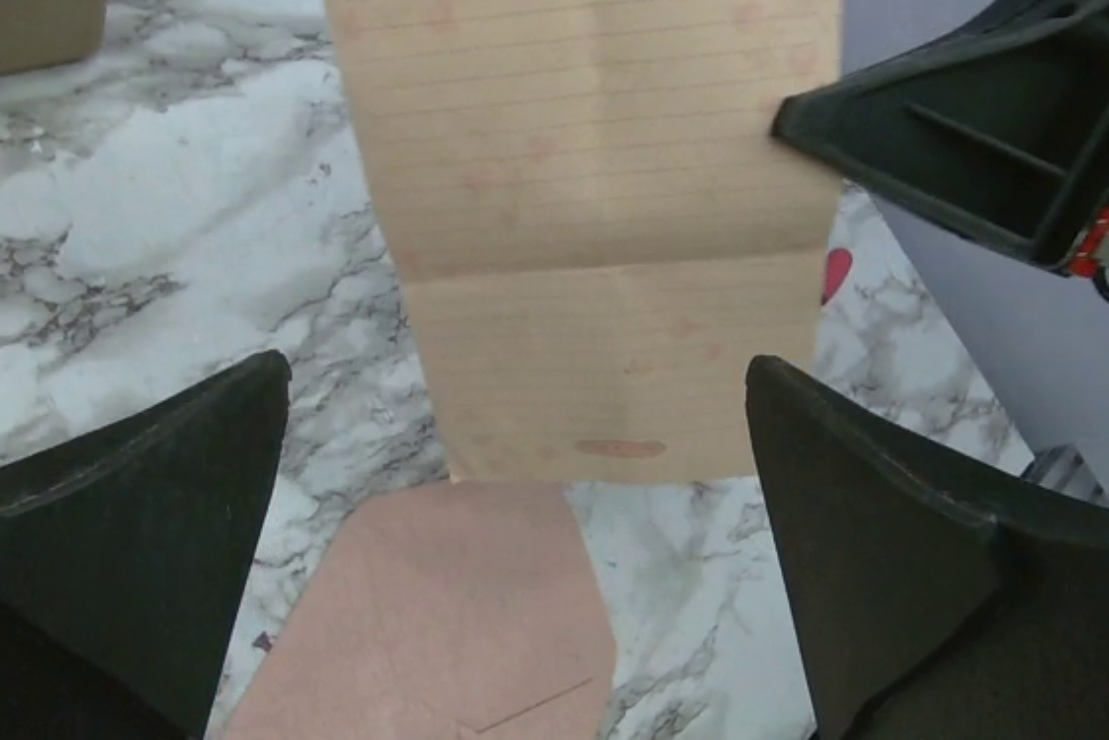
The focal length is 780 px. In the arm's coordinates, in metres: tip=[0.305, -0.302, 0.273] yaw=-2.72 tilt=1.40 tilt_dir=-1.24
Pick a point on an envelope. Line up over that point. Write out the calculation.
Envelope: at (450, 612)
Where the gripper would land: (272, 563)
Offset right in the picture ≈ 0.087 m
Offset up in the picture ≈ -0.017 m
Picture right, in the arm's axes = (cos(yaw), sin(yaw)) = (cos(-2.72), sin(-2.72)) = (-0.912, -0.409)
Picture up, in the arm's axes = (-sin(yaw), cos(yaw)) = (0.409, -0.912)
Move = offset right × picture right + offset up × picture up = 0.087 × (-0.912, -0.409) + (-0.017) × (0.409, -0.912) = (-0.086, -0.020) m
New position = tip + move = (0.305, -0.302) + (-0.086, -0.020) = (0.219, -0.322) m
Distance to move = √((-0.086)² + (-0.020)²) = 0.088 m
Lined up before the move (within 0.02 m)? 0.088 ≥ 0.02, so no
